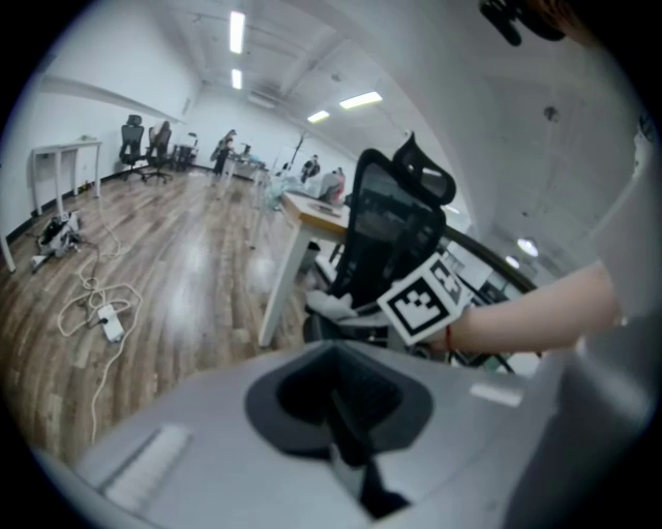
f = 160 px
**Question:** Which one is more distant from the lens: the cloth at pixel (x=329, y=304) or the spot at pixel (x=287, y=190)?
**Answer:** The spot at pixel (x=287, y=190) is further away.

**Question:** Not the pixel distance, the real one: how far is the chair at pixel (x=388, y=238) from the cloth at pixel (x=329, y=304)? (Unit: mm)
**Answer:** Best guess: 335 millimeters.

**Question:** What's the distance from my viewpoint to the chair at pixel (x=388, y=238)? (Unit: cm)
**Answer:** It's roughly 49.8 centimeters from the lens.

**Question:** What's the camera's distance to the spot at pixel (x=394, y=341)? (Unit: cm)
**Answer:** Maybe 18.2 centimeters.

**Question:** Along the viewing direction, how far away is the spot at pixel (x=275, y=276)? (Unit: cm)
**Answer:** 130.8 centimeters or so.

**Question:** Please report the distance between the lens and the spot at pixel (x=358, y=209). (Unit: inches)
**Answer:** Approximately 16.5 inches.

